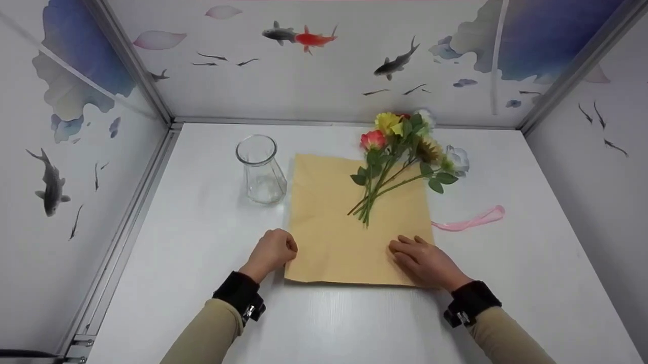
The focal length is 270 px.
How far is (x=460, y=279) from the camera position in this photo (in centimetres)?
52.2

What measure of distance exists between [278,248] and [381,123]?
494 millimetres

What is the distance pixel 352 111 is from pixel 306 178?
0.30 meters

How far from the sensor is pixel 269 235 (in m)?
0.56

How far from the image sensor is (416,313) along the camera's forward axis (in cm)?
58.7

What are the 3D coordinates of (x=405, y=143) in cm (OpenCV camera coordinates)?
(23.6, -11.3, 79.2)

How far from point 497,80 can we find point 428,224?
475mm

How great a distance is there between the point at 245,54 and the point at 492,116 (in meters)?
0.80

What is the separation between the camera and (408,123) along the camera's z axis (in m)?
0.79

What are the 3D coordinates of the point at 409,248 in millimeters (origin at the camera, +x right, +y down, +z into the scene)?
(190, 147, 601)

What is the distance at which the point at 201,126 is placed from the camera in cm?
88.4

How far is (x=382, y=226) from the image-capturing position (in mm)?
694

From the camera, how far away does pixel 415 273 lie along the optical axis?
58.5 cm

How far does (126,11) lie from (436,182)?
926mm

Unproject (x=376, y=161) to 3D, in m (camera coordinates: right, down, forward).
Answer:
(0.151, -0.059, 0.778)

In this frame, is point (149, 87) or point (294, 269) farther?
point (149, 87)

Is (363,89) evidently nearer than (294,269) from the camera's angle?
No

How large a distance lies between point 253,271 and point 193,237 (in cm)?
26.0

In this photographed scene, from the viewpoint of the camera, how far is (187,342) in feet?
1.23

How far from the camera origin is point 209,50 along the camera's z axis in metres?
0.73
